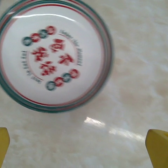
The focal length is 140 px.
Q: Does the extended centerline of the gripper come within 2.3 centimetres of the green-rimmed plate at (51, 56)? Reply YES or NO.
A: NO.
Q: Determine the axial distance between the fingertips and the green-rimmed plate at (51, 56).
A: The green-rimmed plate at (51, 56): 16.3 centimetres.
